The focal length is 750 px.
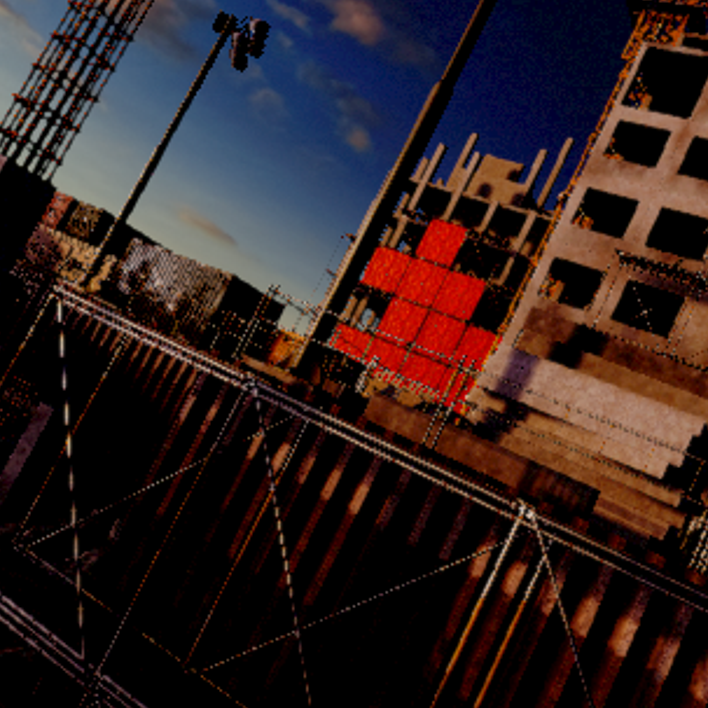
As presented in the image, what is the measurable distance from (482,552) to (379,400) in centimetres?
380

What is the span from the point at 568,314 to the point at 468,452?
2552cm

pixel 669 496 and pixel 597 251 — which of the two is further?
pixel 597 251

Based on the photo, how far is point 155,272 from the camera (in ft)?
92.0

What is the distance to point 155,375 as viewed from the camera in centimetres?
2430

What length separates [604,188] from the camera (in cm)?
3629

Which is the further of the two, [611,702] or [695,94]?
[695,94]

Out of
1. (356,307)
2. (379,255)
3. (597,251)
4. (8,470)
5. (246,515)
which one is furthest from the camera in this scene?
(356,307)

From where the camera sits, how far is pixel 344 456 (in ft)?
35.1

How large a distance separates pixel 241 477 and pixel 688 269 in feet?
85.6

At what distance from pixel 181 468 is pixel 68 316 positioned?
54.1ft

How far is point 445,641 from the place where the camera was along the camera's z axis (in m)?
9.13

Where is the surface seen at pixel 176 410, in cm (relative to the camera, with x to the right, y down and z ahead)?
(-504, 172, 2339)

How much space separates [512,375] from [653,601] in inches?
232

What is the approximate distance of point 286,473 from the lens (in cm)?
1095

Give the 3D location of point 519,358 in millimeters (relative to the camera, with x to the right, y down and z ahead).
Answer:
(3066, 96, 13426)

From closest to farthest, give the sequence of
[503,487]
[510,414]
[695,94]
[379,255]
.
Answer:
[503,487], [510,414], [695,94], [379,255]

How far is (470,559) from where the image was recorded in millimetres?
9246

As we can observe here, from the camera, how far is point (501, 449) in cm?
1103

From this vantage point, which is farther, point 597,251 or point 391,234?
point 391,234

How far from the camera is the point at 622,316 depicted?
1634 inches

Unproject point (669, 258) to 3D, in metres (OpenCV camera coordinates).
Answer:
(14.86, -4.54, 33.44)

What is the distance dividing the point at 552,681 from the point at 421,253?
6039 centimetres
